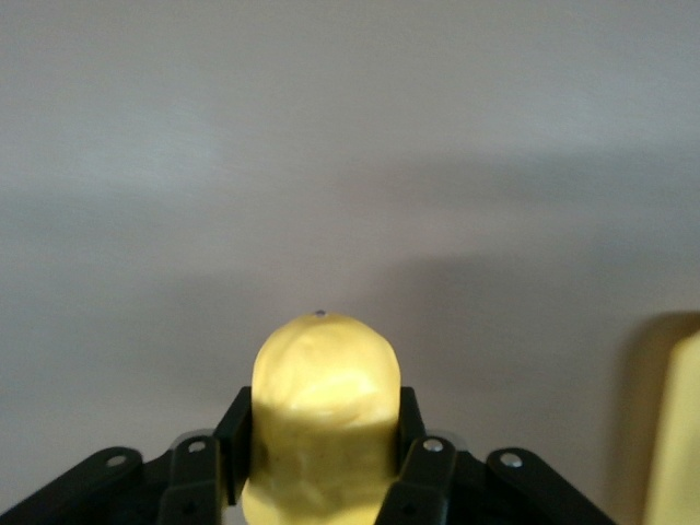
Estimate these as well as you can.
Looking from the camera, how much further away is the surface at (46,33) than the surface at (258,442)?
86 mm.
Looking from the camera, how much further away is the surface at (323,118) than the potato @ (322,410)?
99 mm.
Looking from the camera, how much further away is the surface at (89,375) than the surface at (671,30)?
42 mm.
Please tell me the depth of the surface at (563,315) as seen from the camera.
237 mm.
how far away is the surface at (89,375) from the potato @ (322,410)
199 mm.
